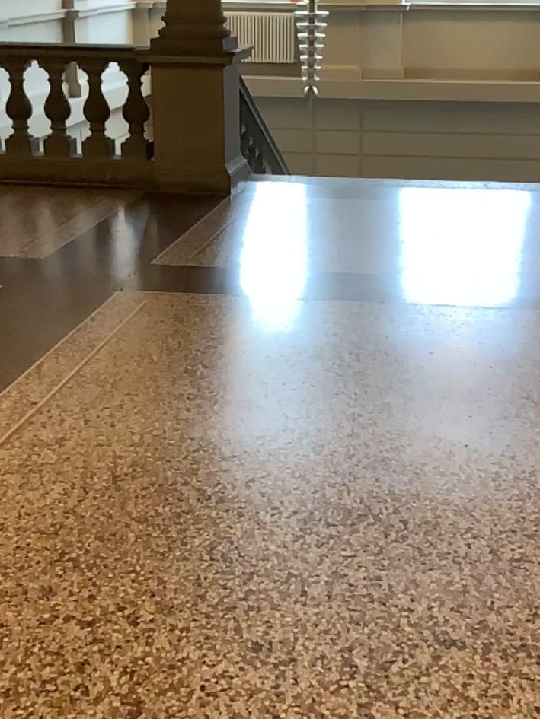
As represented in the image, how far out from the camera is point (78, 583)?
9.88 ft

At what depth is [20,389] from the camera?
171 inches

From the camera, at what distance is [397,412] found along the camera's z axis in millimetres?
4169

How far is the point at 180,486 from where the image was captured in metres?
3.57

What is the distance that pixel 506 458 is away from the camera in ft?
12.4

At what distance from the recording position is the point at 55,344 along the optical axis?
4838 millimetres

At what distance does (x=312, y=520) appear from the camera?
3.36 metres

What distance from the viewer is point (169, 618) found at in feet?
9.36
